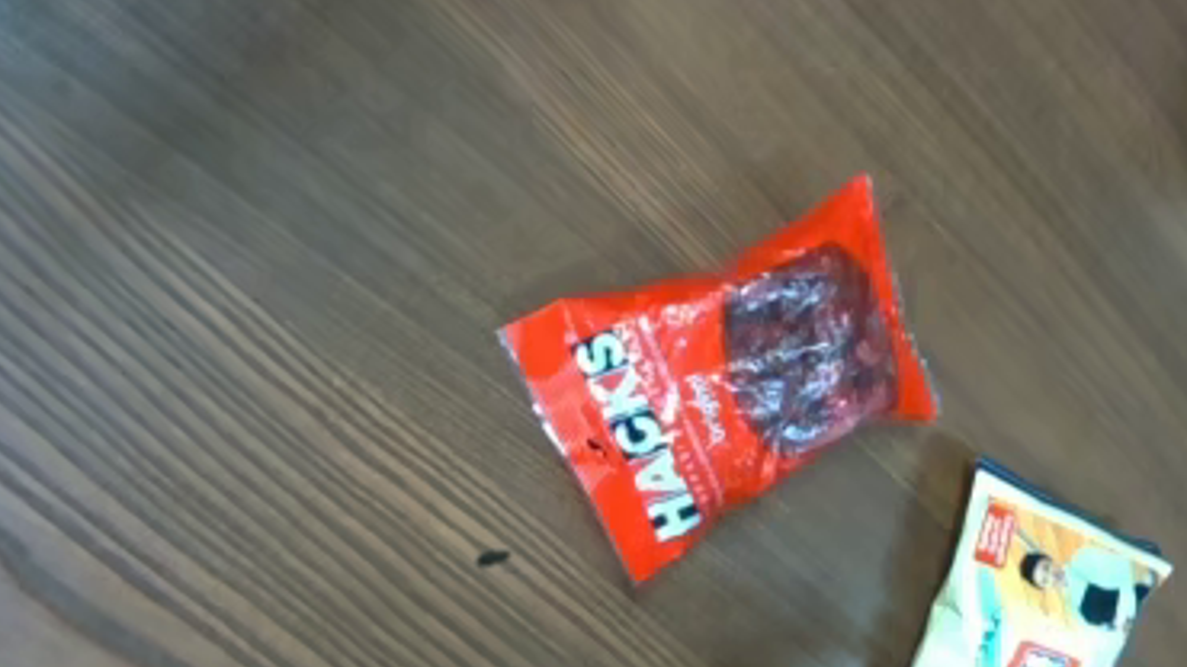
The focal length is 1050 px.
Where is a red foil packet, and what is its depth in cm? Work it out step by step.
Position in the image: (707, 376)
Edges: (567, 457), (897, 292)
Span in the image = √((897 − 567)² + (457 − 292)²) = 369 px
True span ≈ 15.4 cm
Distance from the camera = focal length × true span / span in the image = 1050 × 15.4 / 369 = 43.8 cm
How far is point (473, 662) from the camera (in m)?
0.411
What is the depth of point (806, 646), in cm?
47.9
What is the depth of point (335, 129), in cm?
37.2
